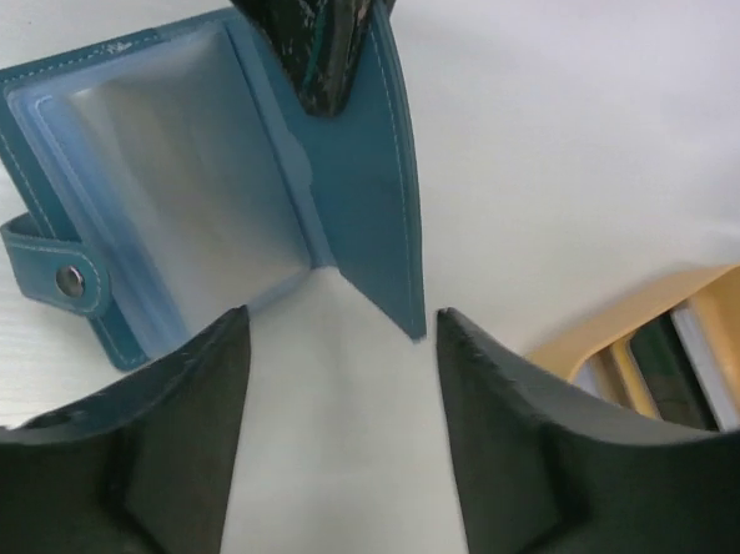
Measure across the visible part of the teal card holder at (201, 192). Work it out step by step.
Physical span ≈ 11.2 cm
Edges: (26, 206), (415, 164)
Span in the image = √((415 − 26)² + (206 − 164)²) = 391 px
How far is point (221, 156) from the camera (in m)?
0.19
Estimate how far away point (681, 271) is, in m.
0.33
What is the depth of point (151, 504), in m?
0.07
